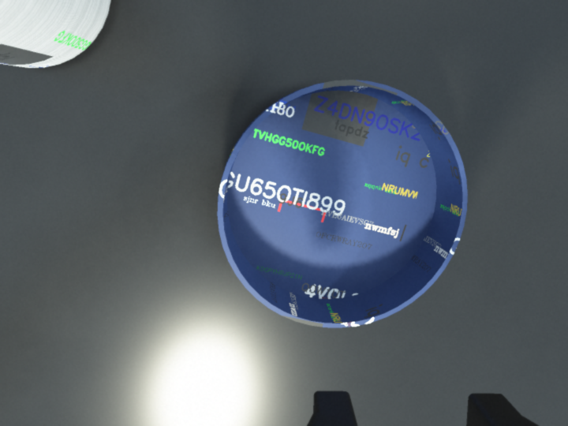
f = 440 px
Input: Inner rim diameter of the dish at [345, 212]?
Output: ~8 cm
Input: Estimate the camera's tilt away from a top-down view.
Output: ~16 deg
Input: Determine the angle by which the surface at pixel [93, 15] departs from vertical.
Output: ~0 deg
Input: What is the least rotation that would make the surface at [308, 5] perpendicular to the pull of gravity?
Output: ~0 deg
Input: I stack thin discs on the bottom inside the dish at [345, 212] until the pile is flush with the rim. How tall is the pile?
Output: ~2 cm
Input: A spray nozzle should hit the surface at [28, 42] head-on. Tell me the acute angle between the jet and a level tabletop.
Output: ~0 deg
